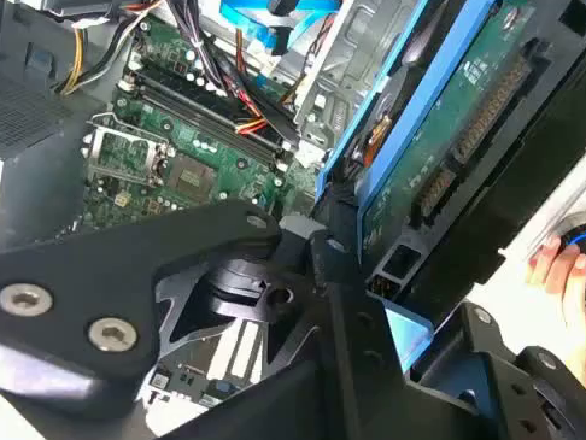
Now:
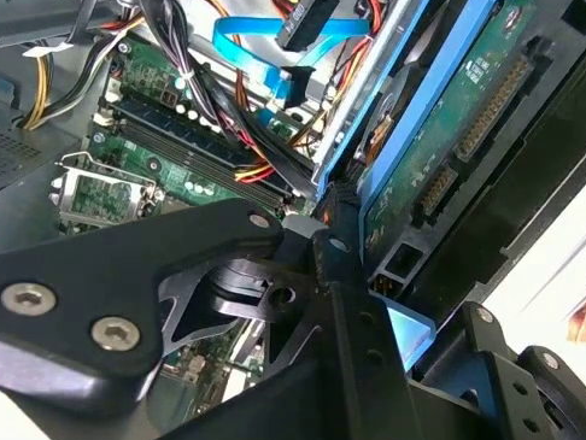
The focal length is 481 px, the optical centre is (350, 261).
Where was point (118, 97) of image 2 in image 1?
[140, 65]
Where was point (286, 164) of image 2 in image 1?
[277, 116]
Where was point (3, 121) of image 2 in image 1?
[42, 87]
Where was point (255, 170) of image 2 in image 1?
[252, 122]
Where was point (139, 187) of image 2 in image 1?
[154, 145]
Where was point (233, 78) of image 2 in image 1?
[233, 52]
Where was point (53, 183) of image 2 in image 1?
[84, 139]
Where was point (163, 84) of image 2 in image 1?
[176, 57]
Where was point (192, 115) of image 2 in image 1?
[200, 82]
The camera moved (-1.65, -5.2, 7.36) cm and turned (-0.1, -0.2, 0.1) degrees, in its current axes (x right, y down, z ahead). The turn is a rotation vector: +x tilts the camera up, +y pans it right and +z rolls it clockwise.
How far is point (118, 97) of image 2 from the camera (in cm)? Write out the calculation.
Same point in image 1: (140, 65)
Lens distortion: small
Without the rotation = (140, 65) rotated by (0.1, 0.2, -0.1) degrees = (142, 65)
Parallax in y = 65 - 97 = -32 px
Pixels from centre = 65 - 261 = -196 px
Depth = (focal length * move down - pixels from centre * move ahead) / parallax = (481 * (-5.2) - (-196) * 7.36) / (-32) = (-2501.2 - (-1442.56)) / (-32) = -1058.64 / (-32) = 33.1 cm
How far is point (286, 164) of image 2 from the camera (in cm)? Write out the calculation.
Same point in image 1: (277, 116)
Lens distortion: small
Without the rotation = (277, 116) rotated by (0.1, 0.2, -0.1) degrees = (278, 115)
Parallax in y = 115 - 164 = -49 px
Pixels from centre = 115 - 261 = -146 px
Depth = (focal length * move down - pixels from centre * move ahead) / parallax = (481 * (-5.2) - (-146) * 7.36) / (-49) = (-2501.2 - (-1074.56)) / (-49) = -1426.64 / (-49) = 29.1 cm
